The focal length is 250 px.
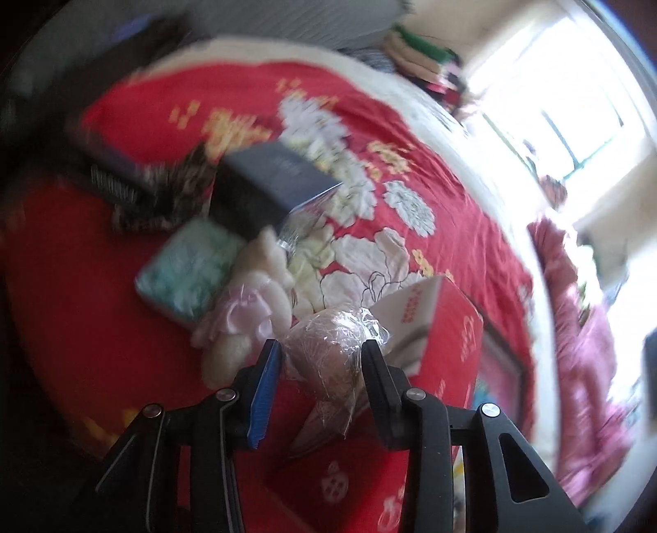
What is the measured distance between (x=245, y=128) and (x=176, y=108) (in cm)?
9.9

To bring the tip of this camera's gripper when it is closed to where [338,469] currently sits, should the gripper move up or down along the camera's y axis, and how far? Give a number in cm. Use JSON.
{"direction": "down", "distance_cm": 5.4}

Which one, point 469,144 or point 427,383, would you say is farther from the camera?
point 469,144

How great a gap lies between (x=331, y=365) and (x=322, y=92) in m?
0.516

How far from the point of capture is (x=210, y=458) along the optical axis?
0.048 metres

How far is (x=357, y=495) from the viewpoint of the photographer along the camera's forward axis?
0.259 ft

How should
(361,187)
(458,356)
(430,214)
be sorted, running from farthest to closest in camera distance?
(430,214), (361,187), (458,356)

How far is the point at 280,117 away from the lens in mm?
313

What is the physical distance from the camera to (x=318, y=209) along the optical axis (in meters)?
0.204

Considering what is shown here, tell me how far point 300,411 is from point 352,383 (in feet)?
0.219

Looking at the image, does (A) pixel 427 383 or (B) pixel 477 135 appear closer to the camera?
(A) pixel 427 383

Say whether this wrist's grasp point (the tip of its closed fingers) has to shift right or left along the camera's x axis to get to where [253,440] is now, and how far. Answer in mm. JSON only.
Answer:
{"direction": "left", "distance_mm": 23}

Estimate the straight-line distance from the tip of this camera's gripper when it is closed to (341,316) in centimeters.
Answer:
2.1

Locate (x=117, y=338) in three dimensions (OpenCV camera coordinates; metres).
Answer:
(-0.135, 0.038, 0.122)

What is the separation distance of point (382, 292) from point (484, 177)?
918mm

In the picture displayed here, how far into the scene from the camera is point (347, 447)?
10.5 centimetres

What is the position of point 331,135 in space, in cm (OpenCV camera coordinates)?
(1.2, -23.2, 35.6)

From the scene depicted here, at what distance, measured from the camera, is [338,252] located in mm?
239

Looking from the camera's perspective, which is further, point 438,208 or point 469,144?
point 469,144

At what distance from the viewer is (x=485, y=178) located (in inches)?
31.67

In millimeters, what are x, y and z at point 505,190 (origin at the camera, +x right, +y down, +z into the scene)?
(922, -460, 981)

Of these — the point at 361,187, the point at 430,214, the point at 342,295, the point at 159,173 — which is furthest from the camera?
the point at 430,214

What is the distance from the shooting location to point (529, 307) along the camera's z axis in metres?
0.467

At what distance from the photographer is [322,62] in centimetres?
57.3

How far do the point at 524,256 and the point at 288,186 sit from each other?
820 mm

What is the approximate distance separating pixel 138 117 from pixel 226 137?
0.119 metres

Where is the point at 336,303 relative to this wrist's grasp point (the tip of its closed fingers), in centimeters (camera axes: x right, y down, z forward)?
(0.9, -1.8, 8.0)
